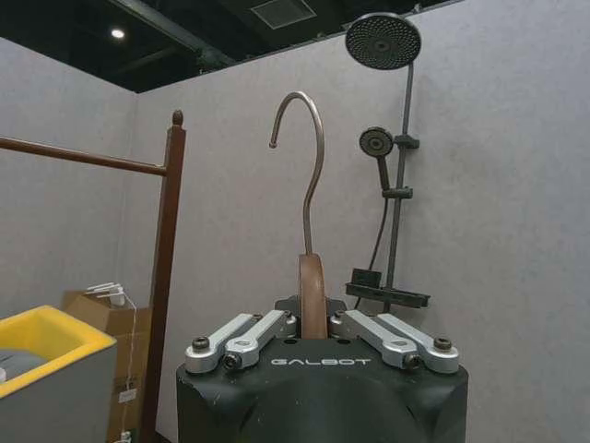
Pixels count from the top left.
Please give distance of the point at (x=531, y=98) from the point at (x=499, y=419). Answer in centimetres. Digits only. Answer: 101.0
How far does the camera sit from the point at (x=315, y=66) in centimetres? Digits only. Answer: 165.8
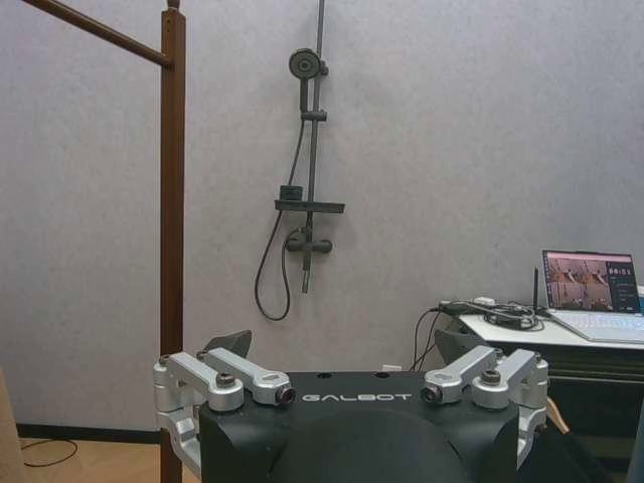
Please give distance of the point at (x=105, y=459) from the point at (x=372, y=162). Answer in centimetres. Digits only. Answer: 169.5
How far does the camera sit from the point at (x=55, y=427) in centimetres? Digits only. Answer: 180.4
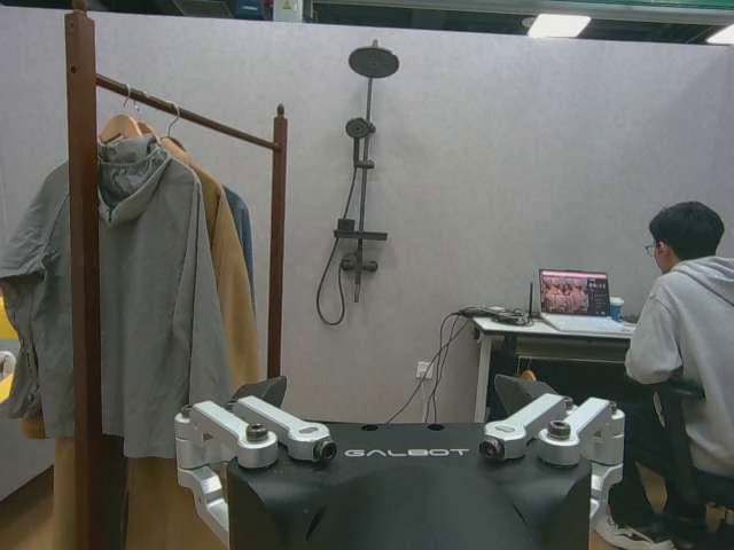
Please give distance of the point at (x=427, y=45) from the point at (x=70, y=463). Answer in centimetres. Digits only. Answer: 231.7
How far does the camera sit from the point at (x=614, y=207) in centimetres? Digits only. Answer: 240.5
